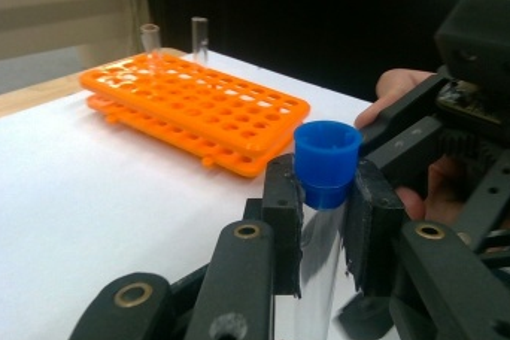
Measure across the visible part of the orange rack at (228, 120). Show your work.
Actual size ≈ 24.6 cm
Edges: (82, 75), (287, 143)
Apparent size = √((287 - 82)² + (143 - 75)²) = 216 px
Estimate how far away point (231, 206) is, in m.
0.30
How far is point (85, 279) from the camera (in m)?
0.23
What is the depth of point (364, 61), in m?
1.03
